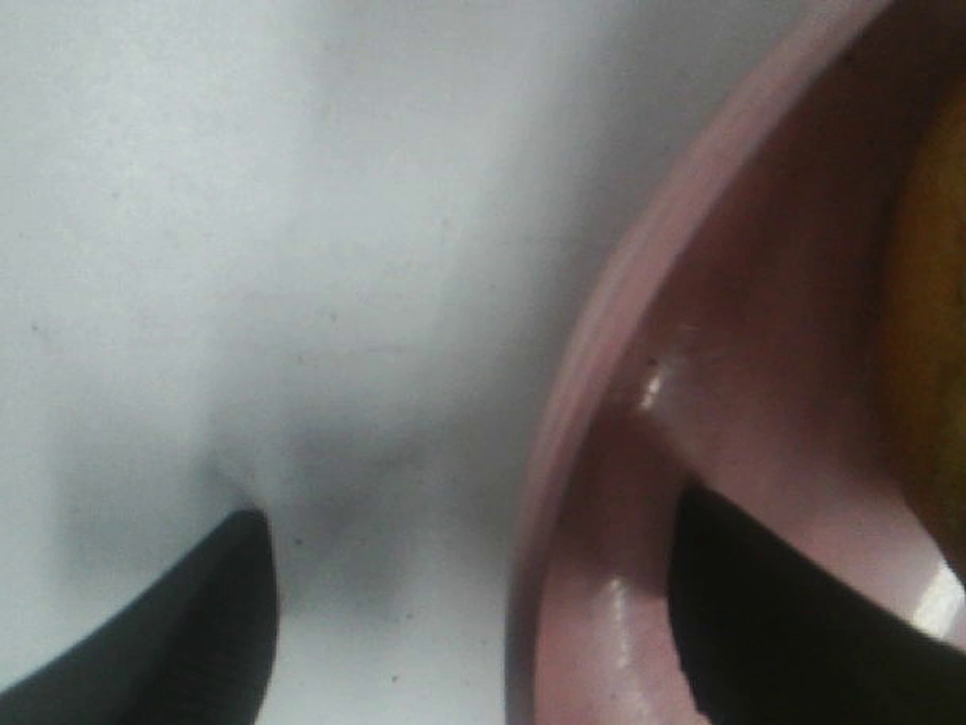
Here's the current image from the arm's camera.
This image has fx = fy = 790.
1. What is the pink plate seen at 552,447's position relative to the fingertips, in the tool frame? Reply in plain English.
From the current fingertip position, the pink plate seen at 552,447 is reached by moving 1.2 cm to the right, 2.3 cm up and 0.8 cm back.
